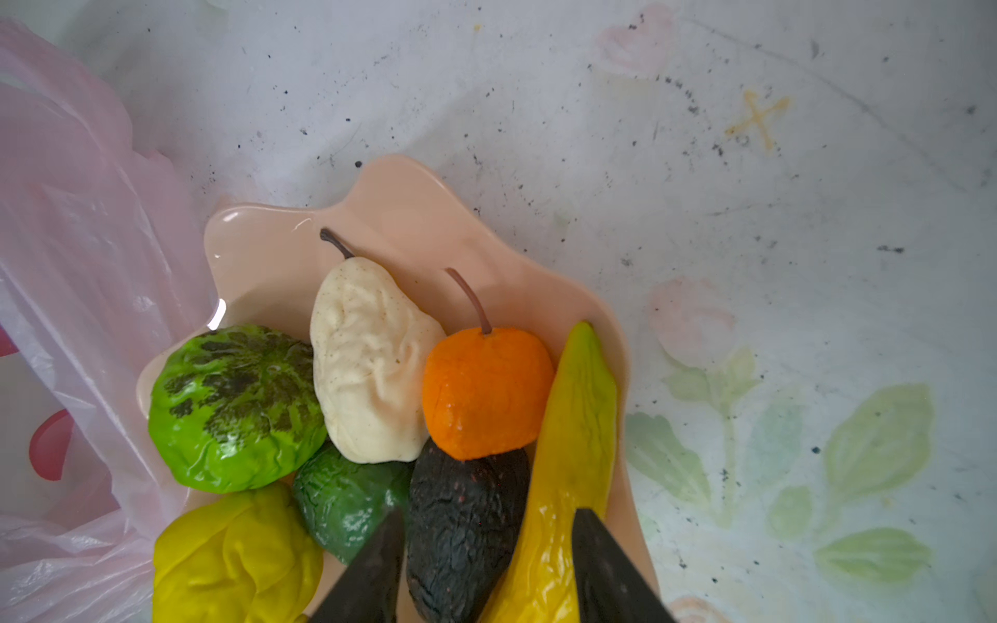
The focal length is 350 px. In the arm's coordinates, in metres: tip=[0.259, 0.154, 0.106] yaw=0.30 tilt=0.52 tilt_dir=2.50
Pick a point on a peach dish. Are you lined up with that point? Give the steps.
Peach dish: pixel (411, 188)
Going straight down, the gripper lands at: (523, 458)
Gap right in the image ≈ -0.044 m
Gap up in the image ≈ 0.102 m
Image right, in the arm's axes = (cos(yaw), sin(yaw)) = (cos(0.30), sin(0.30)) = (0.955, 0.296)
Image up, in the arm's axes = (-sin(yaw), cos(yaw)) = (-0.296, 0.955)
Move = gap right × image right + gap up × image up = -0.044 × (0.955, 0.296) + 0.102 × (-0.296, 0.955) = (-0.072, 0.084) m
New position = tip + move = (0.259, 0.154) + (-0.072, 0.084) = (0.187, 0.238) m
Distance to move = √((-0.072)² + 0.084²) = 0.111 m
Lined up (within 0.02 m)? 0.111 ≥ 0.02, so no
